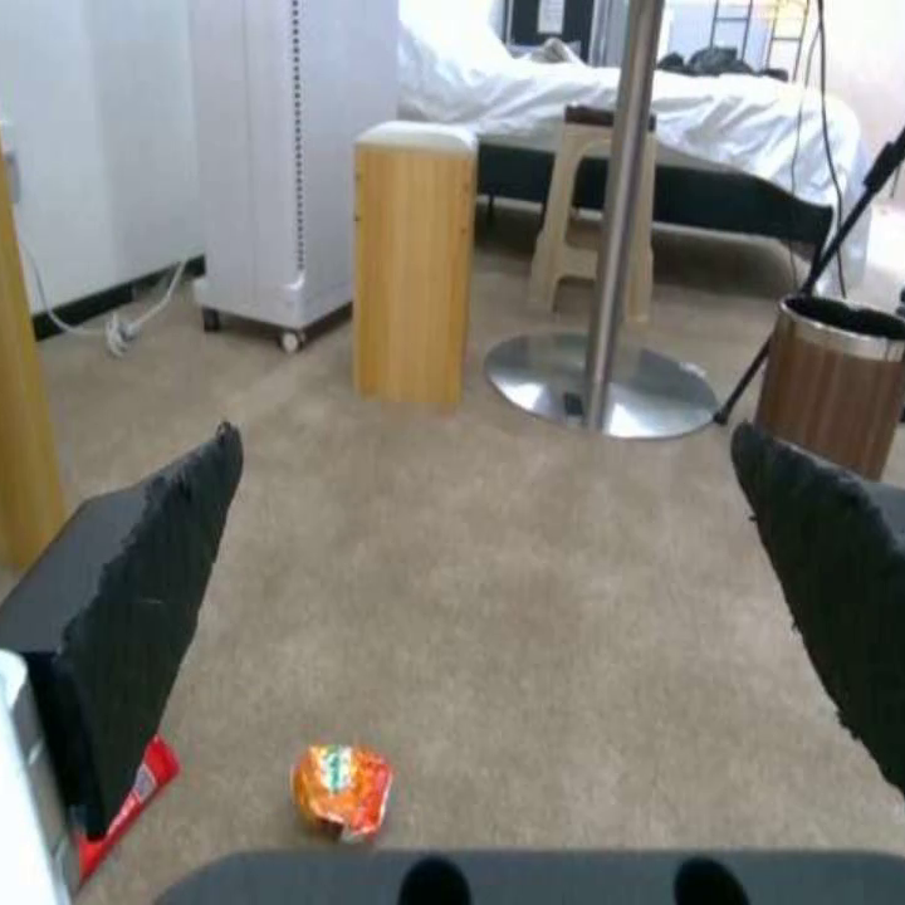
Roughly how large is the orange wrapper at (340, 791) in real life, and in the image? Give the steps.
Physical size ≈ 8.9 cm
Opposite edges: (292, 781), (386, 802)
Apparent size = sqrt((386 - 292)^2 + (802 - 781)^2) = 96 px
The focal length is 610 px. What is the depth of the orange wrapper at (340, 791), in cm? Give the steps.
Distance from the camera = focal length * physical size / apparent size = 610 * 8.9 / 96 = 56.6 cm
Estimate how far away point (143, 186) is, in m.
1.763
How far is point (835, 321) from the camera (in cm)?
115.4
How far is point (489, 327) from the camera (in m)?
1.787
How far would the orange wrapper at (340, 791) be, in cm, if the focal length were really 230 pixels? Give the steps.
Distance from the camera = focal length * physical size / apparent size = 230 * 8.9 / 96 = 21.3 cm
